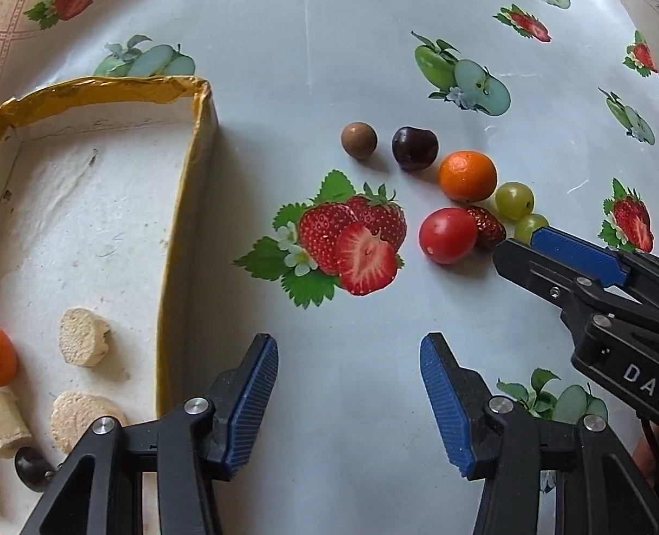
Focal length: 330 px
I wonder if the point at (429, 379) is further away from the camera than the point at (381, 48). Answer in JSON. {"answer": false}
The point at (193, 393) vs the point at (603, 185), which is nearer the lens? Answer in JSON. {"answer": "point at (193, 393)"}
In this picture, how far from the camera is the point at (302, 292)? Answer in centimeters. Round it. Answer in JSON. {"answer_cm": 17}
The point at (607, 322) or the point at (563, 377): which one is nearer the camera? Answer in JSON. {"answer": "point at (607, 322)"}
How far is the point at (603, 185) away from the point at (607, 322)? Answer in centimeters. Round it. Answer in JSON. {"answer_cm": 22}
